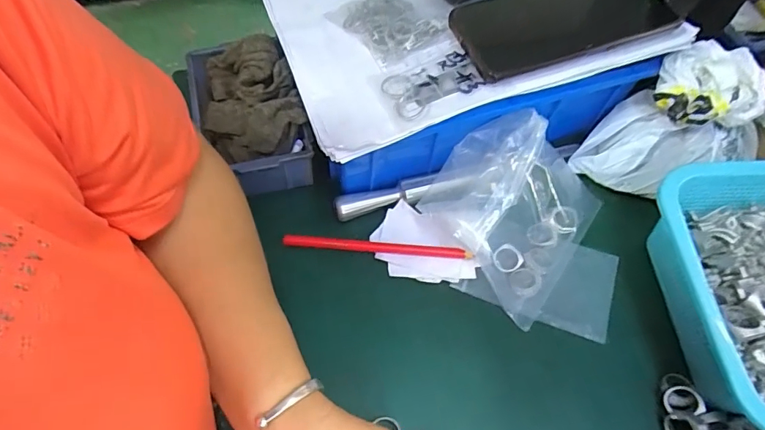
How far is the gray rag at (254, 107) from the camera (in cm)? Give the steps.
Edge pixels: (254, 34), (254, 159)
Real size parallel to the image plane ≈ 11.2 cm
Size in pixels = 159 − 34 = 125 px
Focal length ≈ 440 px
Distance from the camera = focal length × real size / size in pixels = 440 × 11.2 / 125 = 39.4 cm
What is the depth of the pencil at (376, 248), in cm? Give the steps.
Edge pixels: (282, 240), (470, 254)
Real size parallel to the image plane ≈ 16.0 cm
Size in pixels = √((470 − 282)² + (254 − 240)²) = 189 px
Distance from the camera = focal length × real size / size in pixels = 440 × 16.0 / 189 = 37.2 cm
